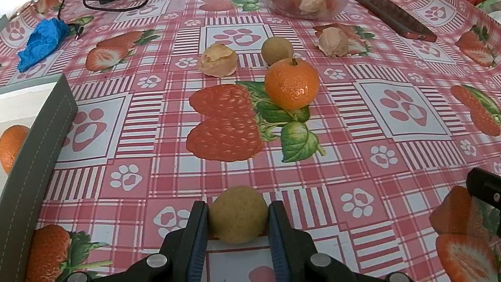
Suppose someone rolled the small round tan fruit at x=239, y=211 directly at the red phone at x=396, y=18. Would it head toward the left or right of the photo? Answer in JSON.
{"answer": "right"}
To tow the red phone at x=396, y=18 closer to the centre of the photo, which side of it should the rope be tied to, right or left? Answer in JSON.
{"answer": "left"}
